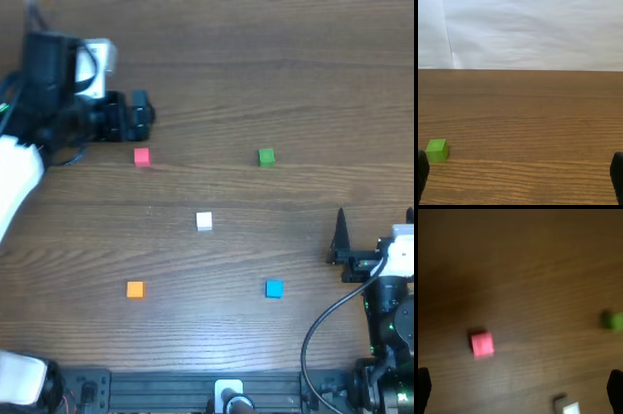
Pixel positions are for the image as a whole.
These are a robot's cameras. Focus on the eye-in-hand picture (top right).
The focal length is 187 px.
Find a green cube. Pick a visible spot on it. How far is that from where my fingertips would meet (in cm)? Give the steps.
Where the fingertips would meet: at (520, 159), depth ~ 9.8 cm
Green cube: at (437, 150), depth ~ 29.4 cm
Forward = object depth - fingertip depth = 29.4 - 9.8 = 19.6 cm
Right of the fingertips ~ -13.1 cm
Down from the fingertips ~ 4.4 cm
Distance = sqrt(forward**2 + right**2 + down**2) = sqrt(19.6**2 + (-13.1)**2 + 4.4**2) = 24.0 cm
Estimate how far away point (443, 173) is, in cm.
28.8
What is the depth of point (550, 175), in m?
0.286
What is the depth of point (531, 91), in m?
0.512
